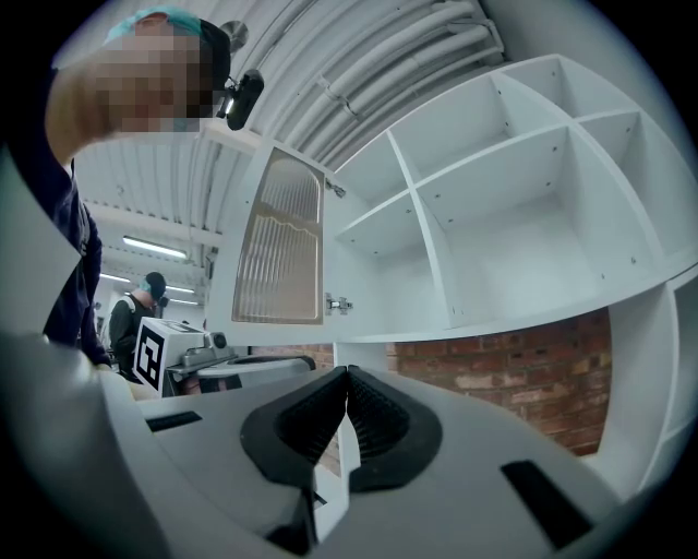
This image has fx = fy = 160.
Less than 40 cm between the lens and the spot at x=241, y=275? Return a boolean. true
Less than 30 cm between the lens and the spot at x=407, y=367? Return a boolean. false
Less than 24 cm between the lens and the spot at x=472, y=262? Return a boolean. false
Less than 120 cm between the lens and the spot at x=361, y=242? Return a boolean. true
Less than 100 cm between the lens and the spot at x=200, y=254? Return a boolean. false
Less than 21 cm between the lens and the spot at x=491, y=339? Return a boolean. false
How far from the camera would you say the spot at x=206, y=206 is? Round it. about 173 cm
